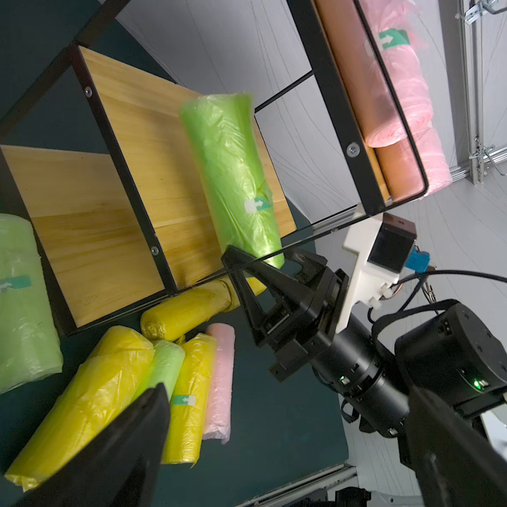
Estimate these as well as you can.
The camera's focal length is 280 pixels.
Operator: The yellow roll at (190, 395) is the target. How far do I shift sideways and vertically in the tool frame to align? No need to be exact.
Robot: Left: 125 mm; down: 233 mm
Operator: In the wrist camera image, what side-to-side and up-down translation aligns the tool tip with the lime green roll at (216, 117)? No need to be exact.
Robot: Left: 65 mm; up: 69 mm
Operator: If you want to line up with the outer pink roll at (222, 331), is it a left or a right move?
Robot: Left
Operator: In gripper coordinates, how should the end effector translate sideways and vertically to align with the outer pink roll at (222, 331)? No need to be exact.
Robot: Left: 106 mm; down: 230 mm
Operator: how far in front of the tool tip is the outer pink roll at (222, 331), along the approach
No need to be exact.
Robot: Approx. 281 mm
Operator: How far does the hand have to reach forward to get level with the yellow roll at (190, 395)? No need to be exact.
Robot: Approx. 178 mm
